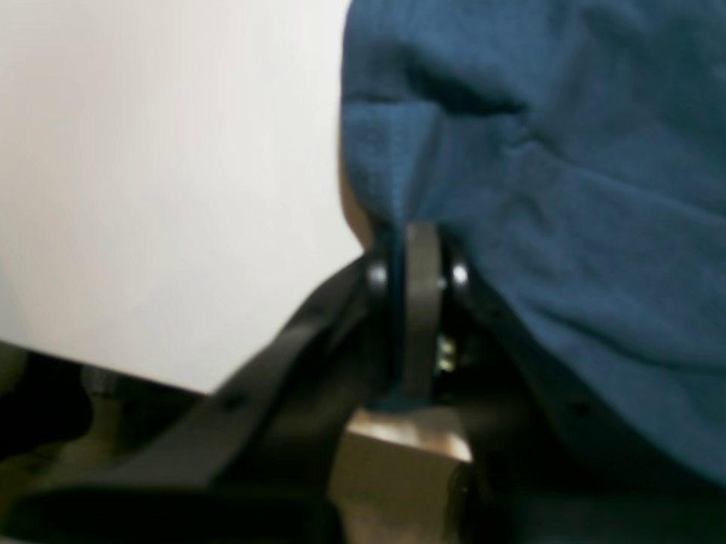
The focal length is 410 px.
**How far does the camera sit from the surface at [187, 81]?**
~11.1 centimetres.

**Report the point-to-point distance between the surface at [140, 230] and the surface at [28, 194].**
~3.1 centimetres.

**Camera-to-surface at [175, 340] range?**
~11.7 centimetres.

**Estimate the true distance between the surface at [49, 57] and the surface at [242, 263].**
~7.2 centimetres.

